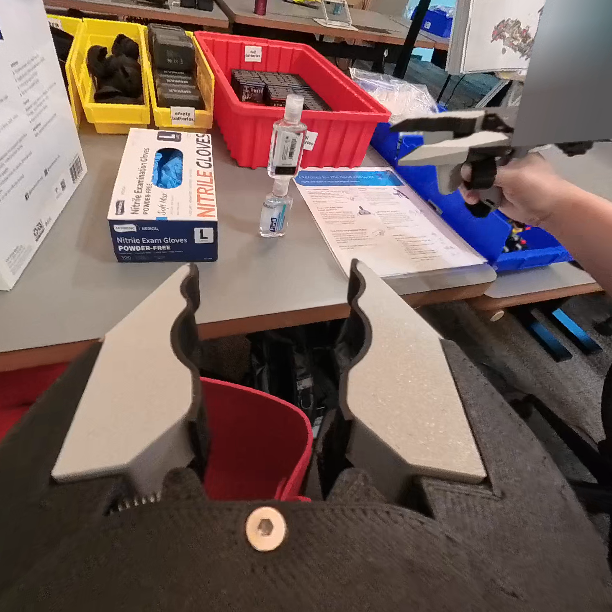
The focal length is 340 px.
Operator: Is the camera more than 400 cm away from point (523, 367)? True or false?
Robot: False
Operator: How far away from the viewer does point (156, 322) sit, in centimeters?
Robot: I'd estimate 9.5 cm.
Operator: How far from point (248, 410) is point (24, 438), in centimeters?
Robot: Somewhere around 30.8 cm.
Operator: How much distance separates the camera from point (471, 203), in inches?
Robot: 16.7 in, roughly.
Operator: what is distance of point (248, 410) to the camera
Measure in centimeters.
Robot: Roughly 35.9 cm from the viewpoint.
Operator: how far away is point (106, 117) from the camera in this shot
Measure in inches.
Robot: 19.9 in.
